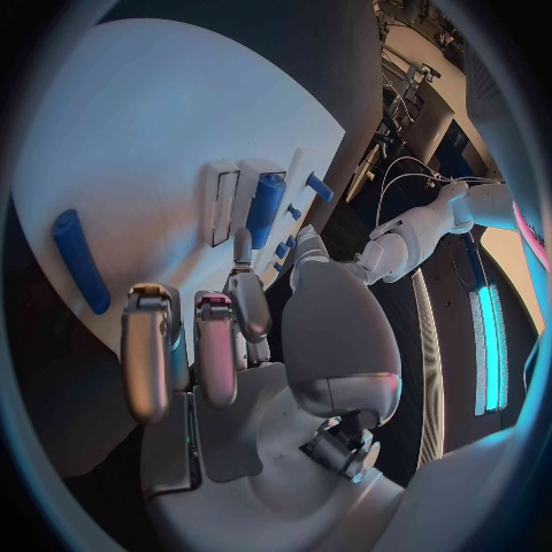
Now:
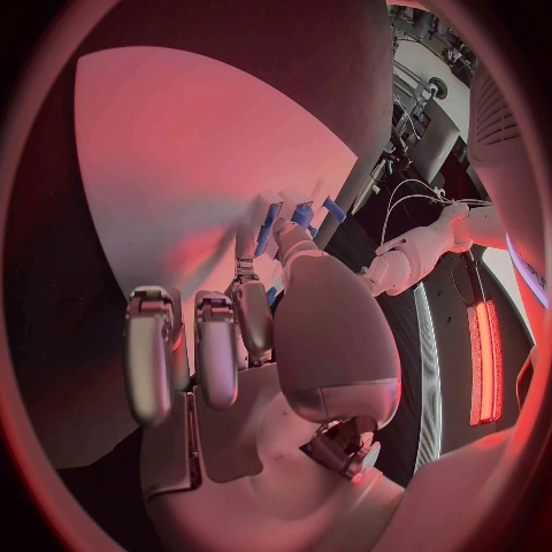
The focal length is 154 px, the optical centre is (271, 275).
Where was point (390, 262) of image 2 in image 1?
[385, 247]
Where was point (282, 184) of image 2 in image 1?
[242, 152]
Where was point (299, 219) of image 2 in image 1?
[268, 192]
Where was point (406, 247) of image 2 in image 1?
[403, 229]
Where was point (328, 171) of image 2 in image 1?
[308, 142]
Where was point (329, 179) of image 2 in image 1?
[311, 152]
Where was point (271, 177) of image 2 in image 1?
[225, 142]
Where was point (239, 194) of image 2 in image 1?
[180, 166]
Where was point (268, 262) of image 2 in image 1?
hidden
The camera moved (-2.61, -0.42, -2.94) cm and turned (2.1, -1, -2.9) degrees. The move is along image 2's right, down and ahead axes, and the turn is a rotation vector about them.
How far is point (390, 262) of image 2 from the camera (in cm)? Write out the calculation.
In image 1: (385, 247)
Lens distortion: too large to triangulate
Depth ≈ 30.1 cm
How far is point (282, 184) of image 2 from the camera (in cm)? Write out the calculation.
In image 1: (242, 152)
Lens distortion: too large to triangulate
Depth ≈ 13.3 cm
